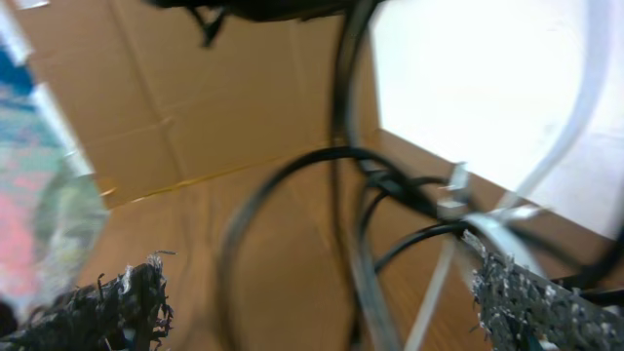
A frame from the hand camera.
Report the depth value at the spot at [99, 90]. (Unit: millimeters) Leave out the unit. 745
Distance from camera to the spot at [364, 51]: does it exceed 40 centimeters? yes
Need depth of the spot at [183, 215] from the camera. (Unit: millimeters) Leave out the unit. 726
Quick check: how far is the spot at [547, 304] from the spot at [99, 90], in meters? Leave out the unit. 0.902
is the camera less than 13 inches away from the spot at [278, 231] no
